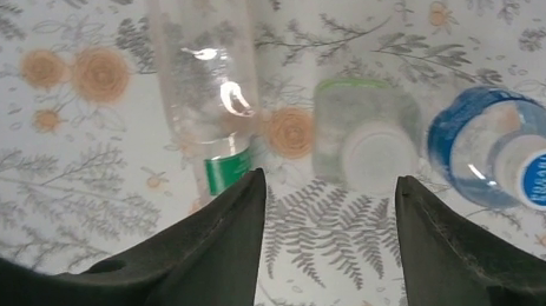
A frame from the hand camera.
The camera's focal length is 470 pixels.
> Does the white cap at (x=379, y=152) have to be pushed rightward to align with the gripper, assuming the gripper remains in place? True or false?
false
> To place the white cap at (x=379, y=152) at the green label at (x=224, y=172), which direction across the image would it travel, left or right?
left
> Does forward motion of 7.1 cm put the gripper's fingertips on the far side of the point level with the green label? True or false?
false
